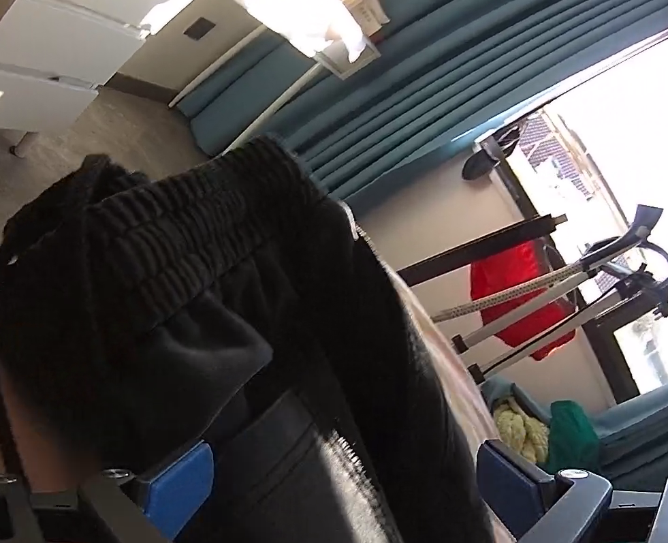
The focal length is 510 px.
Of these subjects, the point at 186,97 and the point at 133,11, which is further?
the point at 186,97

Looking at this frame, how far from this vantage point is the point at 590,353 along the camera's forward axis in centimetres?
167.7

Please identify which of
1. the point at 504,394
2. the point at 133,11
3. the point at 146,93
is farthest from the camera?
the point at 146,93

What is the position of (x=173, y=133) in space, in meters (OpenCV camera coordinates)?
(-0.589, -0.517, 1.786)

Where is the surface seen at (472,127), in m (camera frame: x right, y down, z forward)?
(0.452, -0.481, 1.601)

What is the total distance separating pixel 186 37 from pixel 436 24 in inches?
33.89

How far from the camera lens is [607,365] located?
167.1cm

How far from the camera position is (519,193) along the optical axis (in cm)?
168.7

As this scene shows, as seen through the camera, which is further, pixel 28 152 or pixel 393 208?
pixel 393 208

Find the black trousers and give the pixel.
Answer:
[178, 288]

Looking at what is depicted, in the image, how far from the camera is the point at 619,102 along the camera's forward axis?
5.576ft

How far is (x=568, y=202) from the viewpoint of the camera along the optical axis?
1.802m

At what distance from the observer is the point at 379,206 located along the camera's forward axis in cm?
182.1

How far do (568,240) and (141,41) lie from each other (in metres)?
1.583

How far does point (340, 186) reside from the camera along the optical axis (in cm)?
174.8

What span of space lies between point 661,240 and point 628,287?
0.854 m

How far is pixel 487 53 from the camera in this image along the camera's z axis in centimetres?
158.7

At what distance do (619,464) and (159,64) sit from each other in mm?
2160
